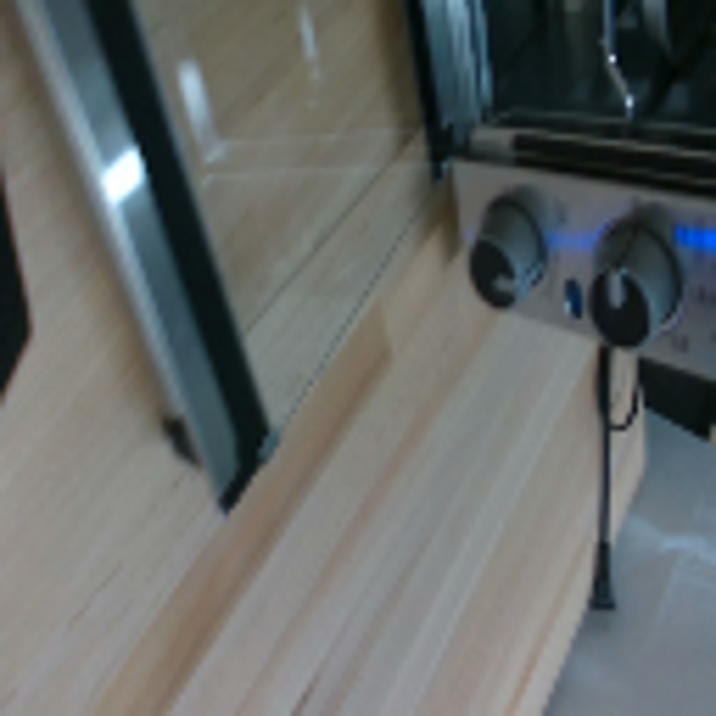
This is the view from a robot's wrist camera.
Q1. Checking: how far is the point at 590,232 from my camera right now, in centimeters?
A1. 31.6

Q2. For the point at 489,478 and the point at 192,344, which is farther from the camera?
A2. point at 489,478

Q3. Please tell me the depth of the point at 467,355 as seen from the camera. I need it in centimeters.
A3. 43.8

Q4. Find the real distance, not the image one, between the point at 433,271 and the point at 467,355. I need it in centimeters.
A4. 6.0

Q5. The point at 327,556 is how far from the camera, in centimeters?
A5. 37.3

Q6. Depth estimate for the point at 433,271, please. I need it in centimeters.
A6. 39.8

